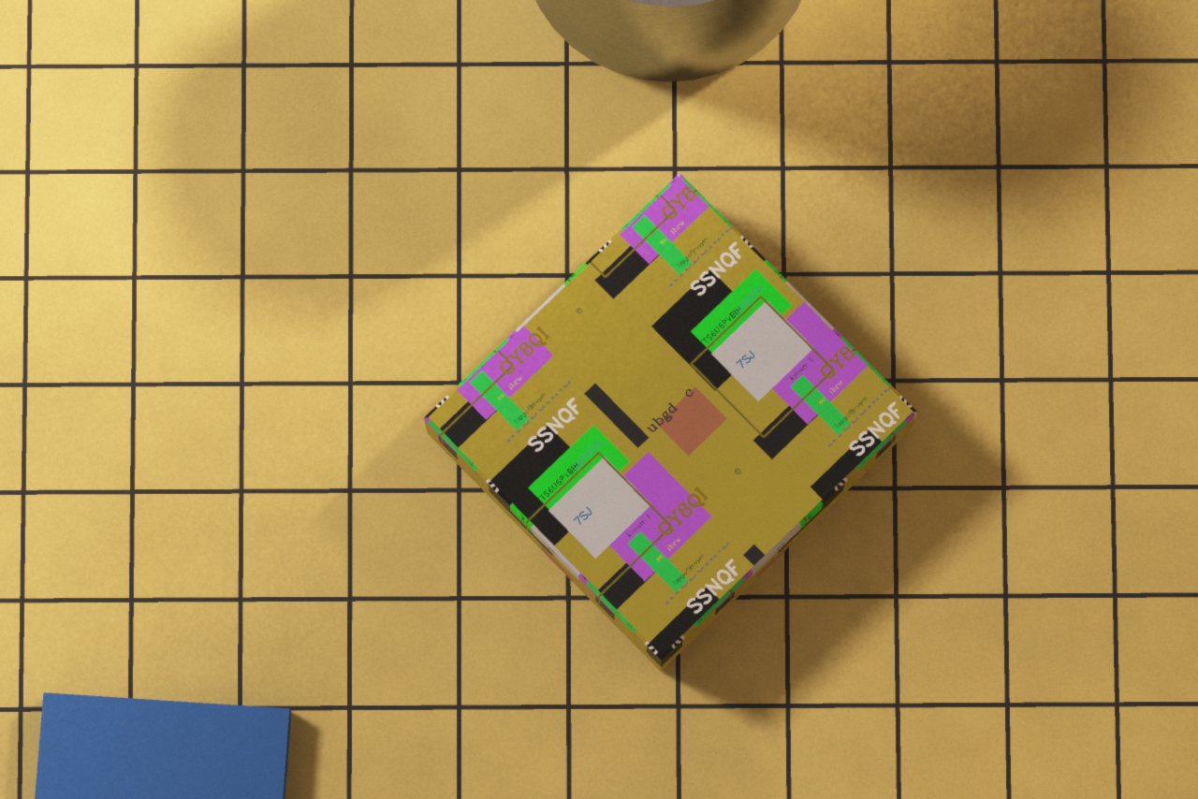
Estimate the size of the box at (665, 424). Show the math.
Real span ~ 8.7 cm
Endpoints: (540, 547), (799, 294)
Span in pixels = sqrt((799 - 540)**2 + (547 - 294)**2) = 362 px
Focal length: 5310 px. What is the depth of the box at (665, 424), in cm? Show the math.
Depth = focal length * real span / span in pixels = 5310 * 8.7 / 362 = 127.6 cm
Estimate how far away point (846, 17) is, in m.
1.307
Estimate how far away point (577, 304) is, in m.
1.269
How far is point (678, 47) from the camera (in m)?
1.267
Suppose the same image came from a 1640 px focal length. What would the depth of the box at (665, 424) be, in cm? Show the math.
Depth = focal length * real span / span in pixels = 1640 * 8.7 / 362 = 39.4 cm
